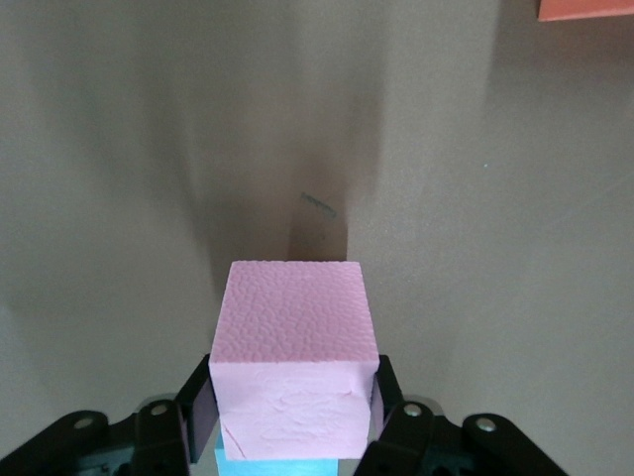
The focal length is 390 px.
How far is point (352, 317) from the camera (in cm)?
15.3
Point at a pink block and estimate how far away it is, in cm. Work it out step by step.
Pixel: (292, 366)
Opposite edges: (210, 360), (378, 360)
Size in pixels = 378 − 210 = 168 px
Physical size ≈ 6.0 cm
Distance = focal length × physical size / size in pixels = 390 × 6.0 / 168 = 13.9 cm
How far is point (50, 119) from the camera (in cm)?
16.9
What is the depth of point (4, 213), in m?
0.19
